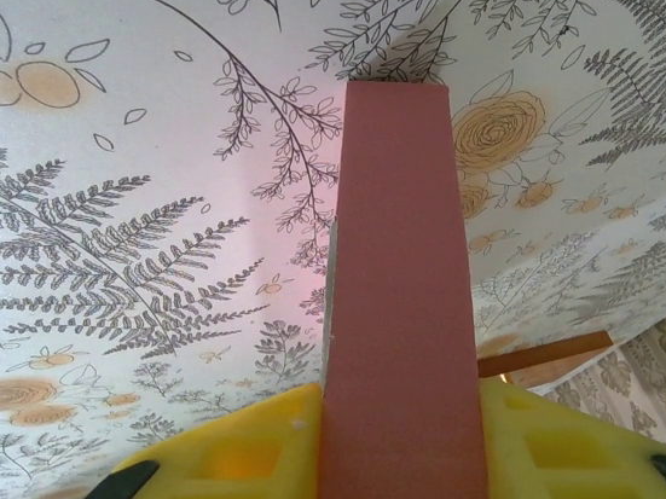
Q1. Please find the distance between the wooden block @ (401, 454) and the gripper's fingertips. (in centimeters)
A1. 2.0 cm

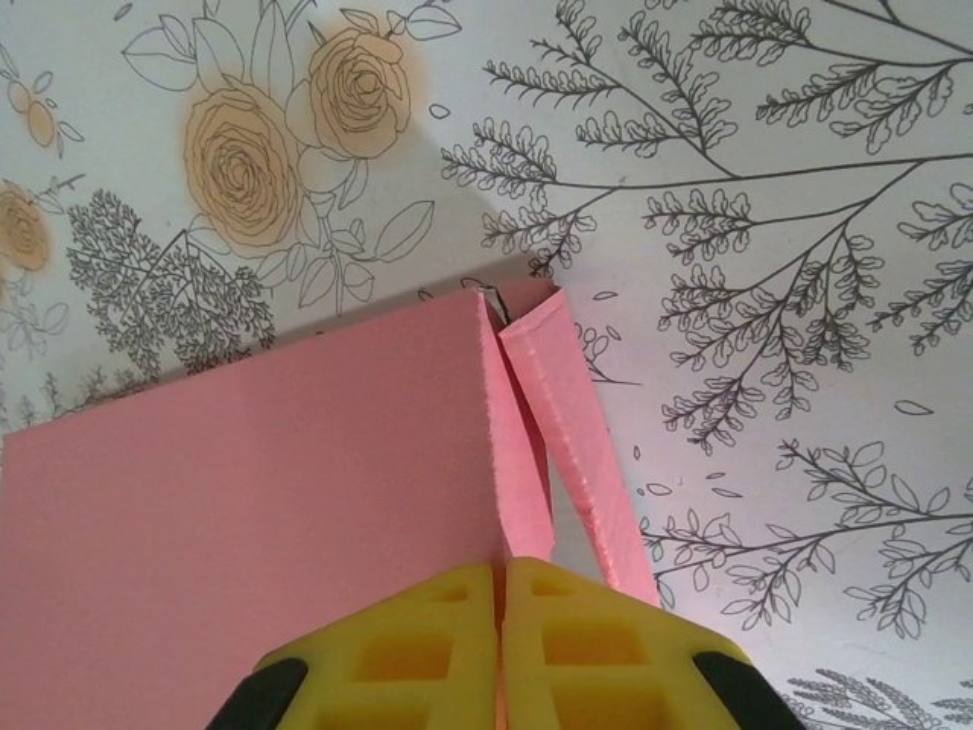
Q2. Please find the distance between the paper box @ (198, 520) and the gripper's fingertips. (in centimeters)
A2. 10.1 cm

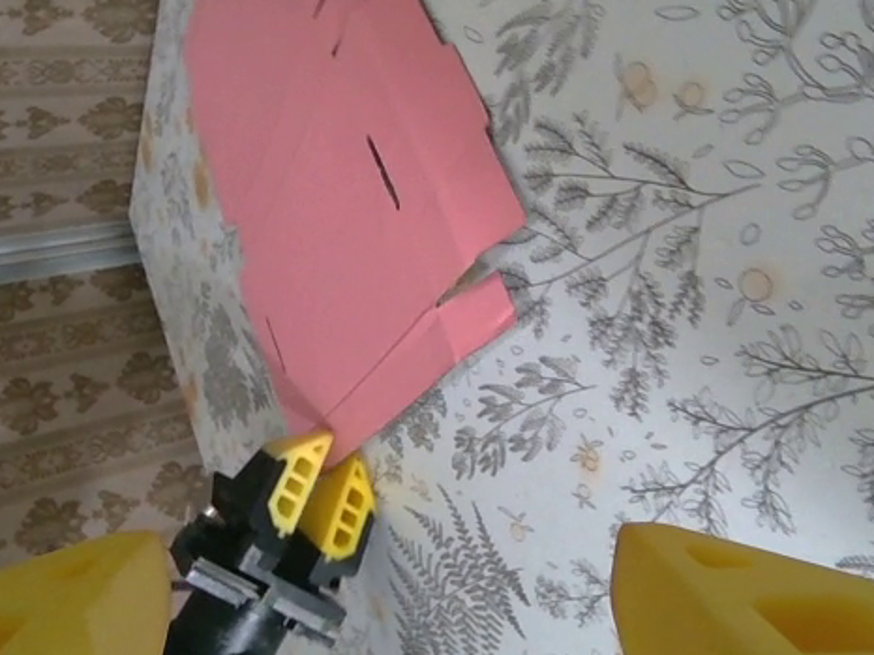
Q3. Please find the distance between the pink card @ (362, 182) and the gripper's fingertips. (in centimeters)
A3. 26.6 cm

